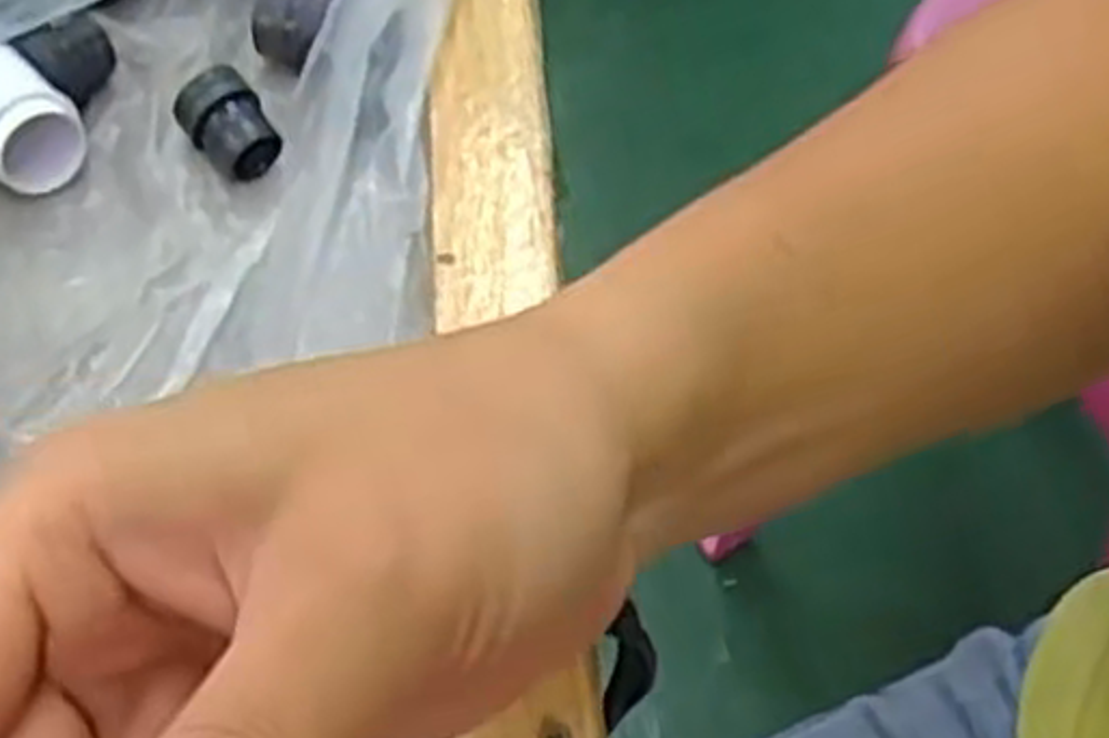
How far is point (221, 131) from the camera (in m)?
0.38
